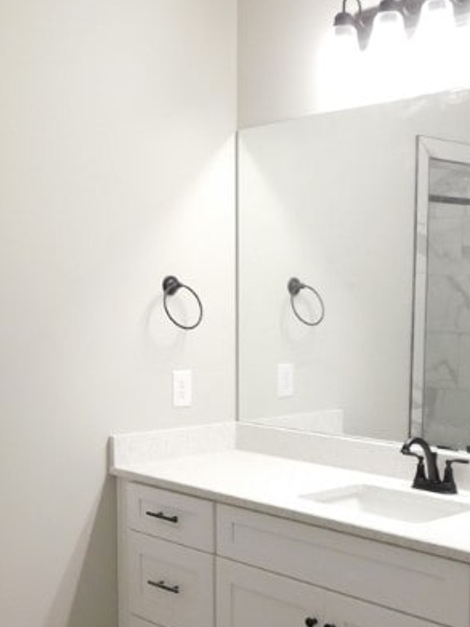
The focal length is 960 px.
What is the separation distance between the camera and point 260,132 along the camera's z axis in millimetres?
3312

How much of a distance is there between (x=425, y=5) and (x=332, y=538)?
1445mm

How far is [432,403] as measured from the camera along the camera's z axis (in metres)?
2.75

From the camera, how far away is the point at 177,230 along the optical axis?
3230mm

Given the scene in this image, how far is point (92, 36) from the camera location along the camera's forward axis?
9.92 ft

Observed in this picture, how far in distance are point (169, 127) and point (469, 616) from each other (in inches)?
74.4

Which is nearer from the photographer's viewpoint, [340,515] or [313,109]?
[340,515]

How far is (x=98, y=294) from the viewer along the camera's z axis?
9.93 feet

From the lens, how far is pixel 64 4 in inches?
117

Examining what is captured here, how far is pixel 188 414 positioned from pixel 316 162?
0.94 metres

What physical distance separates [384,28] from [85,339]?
1.27 m

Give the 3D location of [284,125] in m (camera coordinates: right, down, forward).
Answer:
(0.16, -0.61, 3.23)

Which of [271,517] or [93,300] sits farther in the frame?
[93,300]

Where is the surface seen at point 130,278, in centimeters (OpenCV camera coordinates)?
(-33, -11, 311)

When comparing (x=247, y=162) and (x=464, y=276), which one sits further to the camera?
(x=247, y=162)

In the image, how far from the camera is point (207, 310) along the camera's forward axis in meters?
3.31

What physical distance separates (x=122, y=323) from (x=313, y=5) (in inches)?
45.9

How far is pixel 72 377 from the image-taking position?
117 inches

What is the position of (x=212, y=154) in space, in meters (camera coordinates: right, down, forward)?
(-0.08, -0.54, 3.34)

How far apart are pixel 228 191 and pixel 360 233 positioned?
0.59m

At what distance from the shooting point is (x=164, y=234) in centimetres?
320
